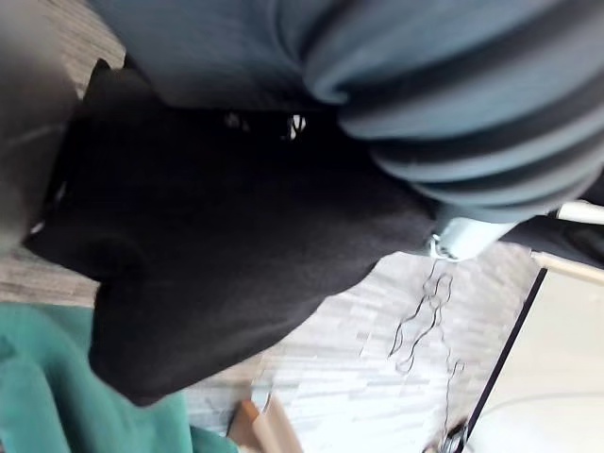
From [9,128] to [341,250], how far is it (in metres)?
0.105

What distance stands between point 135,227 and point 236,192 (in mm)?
30

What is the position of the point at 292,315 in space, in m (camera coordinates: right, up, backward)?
(-0.005, -0.024, -0.087)

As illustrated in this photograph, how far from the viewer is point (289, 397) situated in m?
0.948

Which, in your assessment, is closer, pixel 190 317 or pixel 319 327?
pixel 190 317

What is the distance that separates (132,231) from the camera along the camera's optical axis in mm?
79

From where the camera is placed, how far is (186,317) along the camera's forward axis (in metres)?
0.078

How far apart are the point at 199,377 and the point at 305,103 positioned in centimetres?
8.4

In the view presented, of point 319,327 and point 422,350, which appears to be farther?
point 422,350

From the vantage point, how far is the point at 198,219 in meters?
0.078

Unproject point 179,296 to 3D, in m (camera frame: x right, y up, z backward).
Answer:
(-0.035, -0.017, -0.078)

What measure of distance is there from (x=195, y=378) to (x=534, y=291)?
8.792 ft

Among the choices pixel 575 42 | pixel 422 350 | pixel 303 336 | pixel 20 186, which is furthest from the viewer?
pixel 422 350

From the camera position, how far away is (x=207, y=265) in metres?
0.077

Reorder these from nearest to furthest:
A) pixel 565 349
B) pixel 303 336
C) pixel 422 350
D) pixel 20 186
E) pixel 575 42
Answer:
1. pixel 575 42
2. pixel 20 186
3. pixel 303 336
4. pixel 422 350
5. pixel 565 349

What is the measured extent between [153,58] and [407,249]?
0.081 m

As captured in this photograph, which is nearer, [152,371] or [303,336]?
[152,371]

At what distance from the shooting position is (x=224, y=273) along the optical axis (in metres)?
0.077

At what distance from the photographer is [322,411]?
1.066 meters

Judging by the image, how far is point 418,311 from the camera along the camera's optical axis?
124.4cm

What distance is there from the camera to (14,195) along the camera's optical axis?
0.072 m

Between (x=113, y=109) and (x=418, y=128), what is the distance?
0.082 meters

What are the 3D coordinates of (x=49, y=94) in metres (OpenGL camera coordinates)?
(-0.087, 0.047, -0.095)
